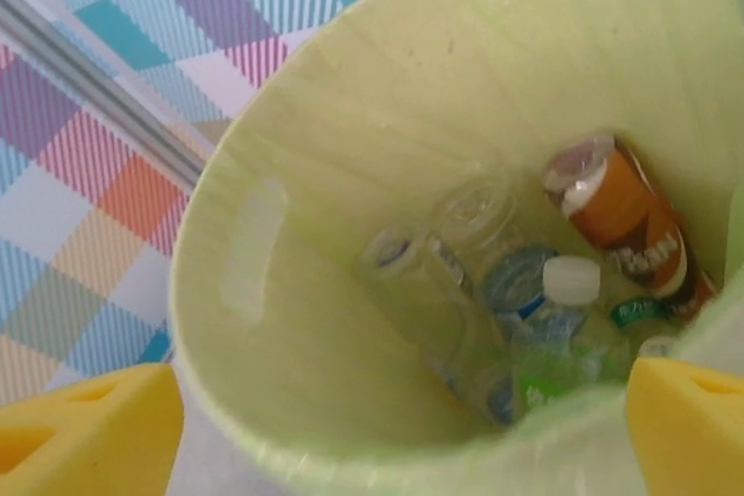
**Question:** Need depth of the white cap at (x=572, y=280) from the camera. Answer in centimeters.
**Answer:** Approx. 32.6 centimeters.

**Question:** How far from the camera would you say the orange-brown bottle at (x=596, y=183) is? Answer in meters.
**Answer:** Approx. 0.324 meters.

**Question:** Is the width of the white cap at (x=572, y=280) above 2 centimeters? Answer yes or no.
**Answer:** Yes.

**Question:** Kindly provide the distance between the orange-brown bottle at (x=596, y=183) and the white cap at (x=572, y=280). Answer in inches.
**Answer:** Approx. 2.3 inches.

